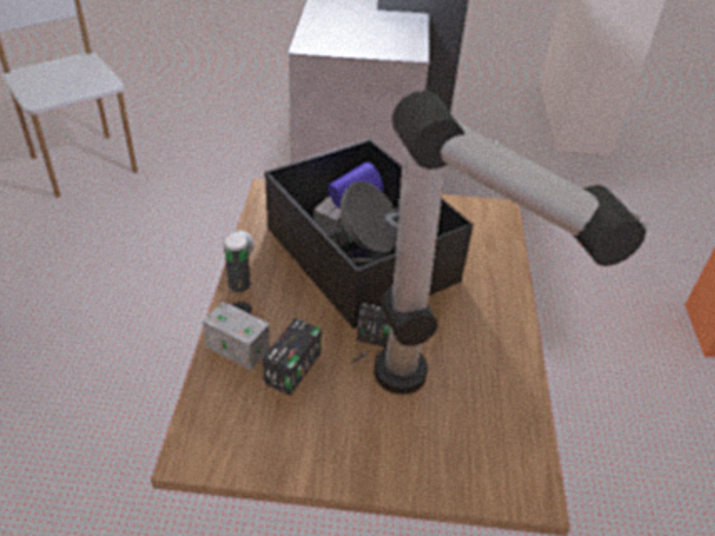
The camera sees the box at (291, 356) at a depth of 1.30 m.
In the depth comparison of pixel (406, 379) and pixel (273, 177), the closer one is pixel (406, 379).
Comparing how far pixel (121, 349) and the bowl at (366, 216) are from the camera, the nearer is the bowl at (366, 216).
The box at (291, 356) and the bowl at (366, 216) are 0.43 m apart.
